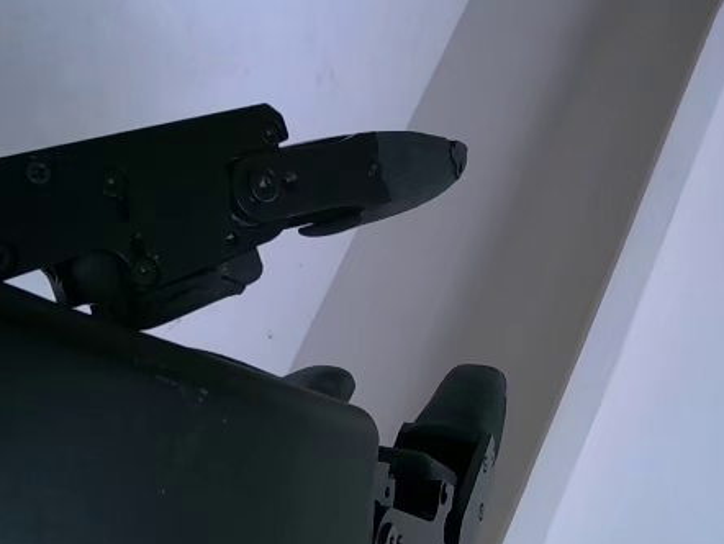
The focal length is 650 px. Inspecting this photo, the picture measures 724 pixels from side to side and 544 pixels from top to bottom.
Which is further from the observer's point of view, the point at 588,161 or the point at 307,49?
the point at 588,161

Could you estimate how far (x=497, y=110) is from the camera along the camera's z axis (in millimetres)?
657

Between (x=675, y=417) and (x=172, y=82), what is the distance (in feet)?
1.744

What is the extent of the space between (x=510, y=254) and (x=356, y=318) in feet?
0.521

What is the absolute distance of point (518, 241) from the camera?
2.047 ft

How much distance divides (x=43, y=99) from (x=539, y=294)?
1.459 ft

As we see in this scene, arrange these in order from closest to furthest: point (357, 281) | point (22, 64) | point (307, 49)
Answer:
point (22, 64) → point (307, 49) → point (357, 281)

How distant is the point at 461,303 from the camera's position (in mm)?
618

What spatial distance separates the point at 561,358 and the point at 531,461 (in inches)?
3.47

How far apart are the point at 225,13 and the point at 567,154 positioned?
0.401 m

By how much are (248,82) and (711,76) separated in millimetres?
397

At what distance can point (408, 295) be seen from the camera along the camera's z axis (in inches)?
24.18

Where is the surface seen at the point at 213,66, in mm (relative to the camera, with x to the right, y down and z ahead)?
(-84, -117, 358)

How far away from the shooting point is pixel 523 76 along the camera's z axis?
0.664 m

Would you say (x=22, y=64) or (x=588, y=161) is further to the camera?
(x=588, y=161)

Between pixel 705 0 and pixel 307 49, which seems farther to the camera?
pixel 705 0

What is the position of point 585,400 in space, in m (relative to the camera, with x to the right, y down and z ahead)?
(0.176, 0.101, 0.520)

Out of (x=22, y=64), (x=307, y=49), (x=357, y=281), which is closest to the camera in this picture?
(x=22, y=64)

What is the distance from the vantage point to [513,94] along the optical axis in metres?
0.661

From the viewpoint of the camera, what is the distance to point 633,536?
60.4 centimetres

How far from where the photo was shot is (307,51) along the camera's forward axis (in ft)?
1.459

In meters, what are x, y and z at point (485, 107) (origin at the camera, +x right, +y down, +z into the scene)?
(0.125, -0.168, 0.658)

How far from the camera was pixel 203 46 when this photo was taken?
1.126ft
